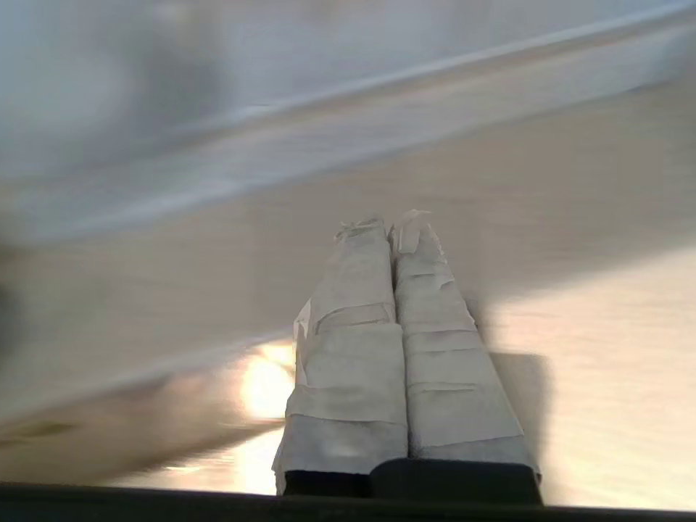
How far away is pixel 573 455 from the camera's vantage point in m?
0.224

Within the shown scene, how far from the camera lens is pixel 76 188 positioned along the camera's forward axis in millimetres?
260

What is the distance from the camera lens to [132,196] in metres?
0.256

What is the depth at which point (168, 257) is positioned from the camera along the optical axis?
0.252m

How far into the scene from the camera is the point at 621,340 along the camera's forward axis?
0.754 ft

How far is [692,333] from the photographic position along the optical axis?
23.0 cm

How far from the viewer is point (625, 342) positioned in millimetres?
229

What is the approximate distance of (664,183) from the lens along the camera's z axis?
281 mm

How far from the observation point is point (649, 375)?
0.741ft
